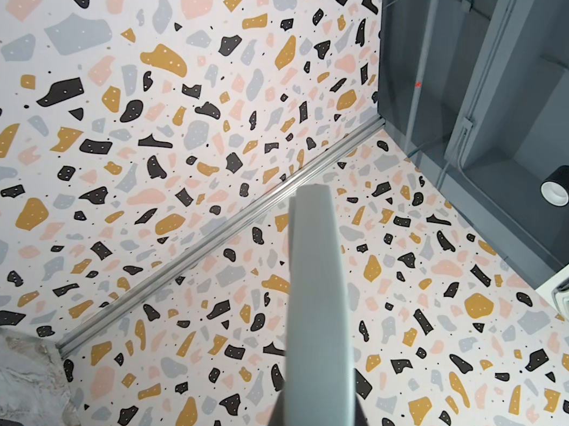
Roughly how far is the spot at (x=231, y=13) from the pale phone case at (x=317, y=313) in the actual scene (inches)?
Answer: Approx. 24 in.
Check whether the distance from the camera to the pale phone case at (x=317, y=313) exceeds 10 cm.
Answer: No.
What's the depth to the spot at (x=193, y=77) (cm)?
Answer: Approx. 62 cm.
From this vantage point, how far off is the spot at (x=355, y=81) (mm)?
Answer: Approx. 875 mm.
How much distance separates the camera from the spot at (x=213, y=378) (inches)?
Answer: Approx. 32 in.
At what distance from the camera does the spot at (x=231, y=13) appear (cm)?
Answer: Approx. 58 cm.
